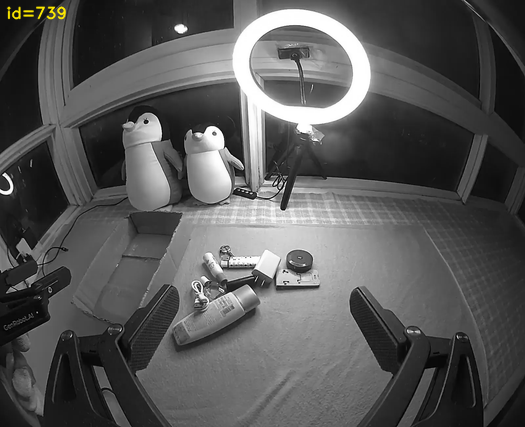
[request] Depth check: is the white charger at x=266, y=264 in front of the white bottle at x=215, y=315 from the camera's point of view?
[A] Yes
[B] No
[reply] [B] No
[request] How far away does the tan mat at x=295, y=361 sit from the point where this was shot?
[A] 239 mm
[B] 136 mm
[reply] [A] 239 mm
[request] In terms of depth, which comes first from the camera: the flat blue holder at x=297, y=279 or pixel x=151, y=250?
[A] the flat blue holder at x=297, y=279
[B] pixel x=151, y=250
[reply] [A] the flat blue holder at x=297, y=279
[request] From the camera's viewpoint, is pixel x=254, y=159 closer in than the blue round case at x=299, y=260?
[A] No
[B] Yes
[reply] [A] No
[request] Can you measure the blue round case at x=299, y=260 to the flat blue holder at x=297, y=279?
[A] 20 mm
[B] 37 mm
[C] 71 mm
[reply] [B] 37 mm
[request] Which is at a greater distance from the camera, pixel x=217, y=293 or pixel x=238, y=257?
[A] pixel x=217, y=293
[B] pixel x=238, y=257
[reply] [B] pixel x=238, y=257
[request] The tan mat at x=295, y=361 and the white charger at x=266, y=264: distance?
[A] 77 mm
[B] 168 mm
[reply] [B] 168 mm
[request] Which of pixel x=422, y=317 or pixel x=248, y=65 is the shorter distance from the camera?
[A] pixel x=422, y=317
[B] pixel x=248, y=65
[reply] [A] pixel x=422, y=317
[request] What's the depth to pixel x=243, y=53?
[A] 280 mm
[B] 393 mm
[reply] [A] 280 mm
